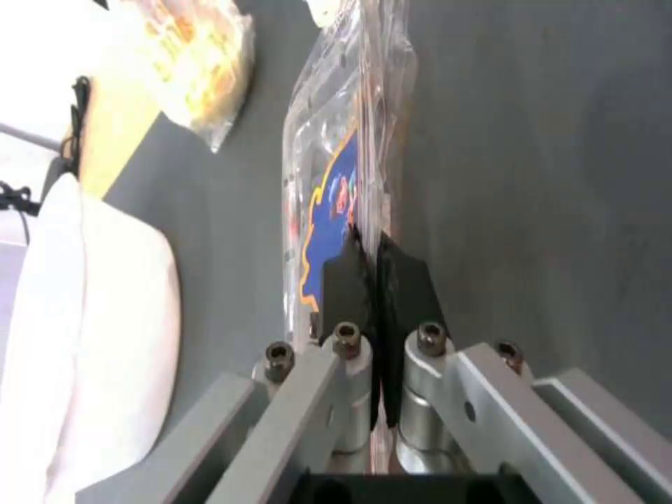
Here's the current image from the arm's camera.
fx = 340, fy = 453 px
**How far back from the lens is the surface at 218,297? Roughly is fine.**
Around 29 cm

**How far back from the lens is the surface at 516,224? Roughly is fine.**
Around 15 cm

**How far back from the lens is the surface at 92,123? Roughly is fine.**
Around 65 cm

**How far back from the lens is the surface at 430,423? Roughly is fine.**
Around 9 cm

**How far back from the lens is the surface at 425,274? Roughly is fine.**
Around 11 cm

